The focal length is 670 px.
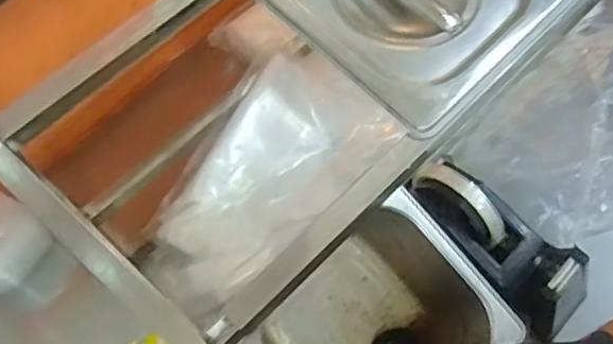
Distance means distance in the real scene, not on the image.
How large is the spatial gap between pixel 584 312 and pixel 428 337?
0.443 feet

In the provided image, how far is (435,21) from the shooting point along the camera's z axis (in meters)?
0.432

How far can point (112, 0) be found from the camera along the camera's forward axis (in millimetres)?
693

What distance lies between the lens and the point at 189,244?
628 millimetres

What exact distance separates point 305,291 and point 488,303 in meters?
0.150

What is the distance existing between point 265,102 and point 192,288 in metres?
0.187

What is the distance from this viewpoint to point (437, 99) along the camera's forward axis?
402 millimetres

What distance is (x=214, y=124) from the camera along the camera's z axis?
66.0cm

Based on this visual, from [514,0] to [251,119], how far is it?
11.87 inches

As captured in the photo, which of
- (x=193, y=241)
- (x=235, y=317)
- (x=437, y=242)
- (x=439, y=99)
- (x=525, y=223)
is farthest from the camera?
(x=193, y=241)

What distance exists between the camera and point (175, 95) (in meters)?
0.785

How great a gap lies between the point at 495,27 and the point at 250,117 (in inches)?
11.57

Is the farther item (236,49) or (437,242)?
(236,49)

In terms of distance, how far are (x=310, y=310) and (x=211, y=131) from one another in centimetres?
21.3

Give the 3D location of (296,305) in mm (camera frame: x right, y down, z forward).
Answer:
(-7, 107, 538)

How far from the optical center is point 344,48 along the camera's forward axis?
0.414 metres

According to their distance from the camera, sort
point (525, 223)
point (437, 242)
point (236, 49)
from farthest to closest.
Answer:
point (236, 49)
point (525, 223)
point (437, 242)

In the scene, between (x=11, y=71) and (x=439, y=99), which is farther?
(x=11, y=71)

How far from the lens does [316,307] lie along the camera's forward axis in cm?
54.3

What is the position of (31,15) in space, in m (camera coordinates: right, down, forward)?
(-0.242, -0.139, 0.642)

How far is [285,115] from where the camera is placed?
2.143 feet

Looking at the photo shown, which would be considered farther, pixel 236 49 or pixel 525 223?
pixel 236 49

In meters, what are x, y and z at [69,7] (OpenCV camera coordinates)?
(-0.218, -0.153, 0.668)
